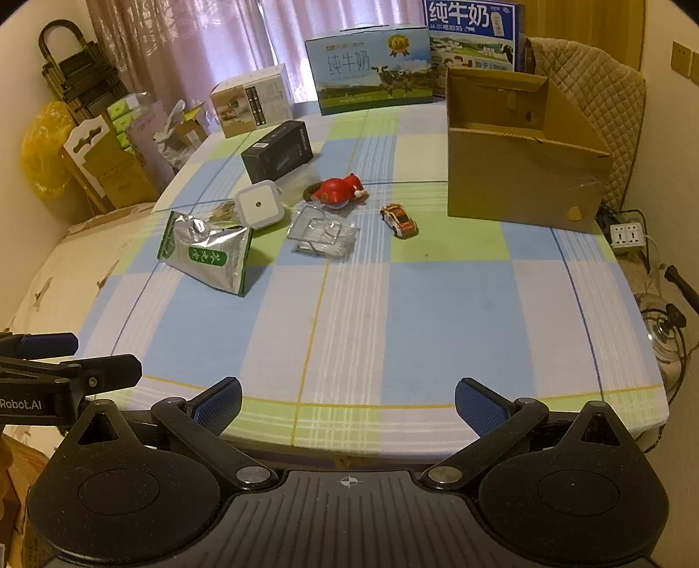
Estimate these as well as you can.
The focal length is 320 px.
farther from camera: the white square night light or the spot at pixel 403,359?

white square night light

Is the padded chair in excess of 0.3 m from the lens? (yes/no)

yes

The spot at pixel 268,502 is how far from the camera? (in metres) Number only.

0.049

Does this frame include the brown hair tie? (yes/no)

no

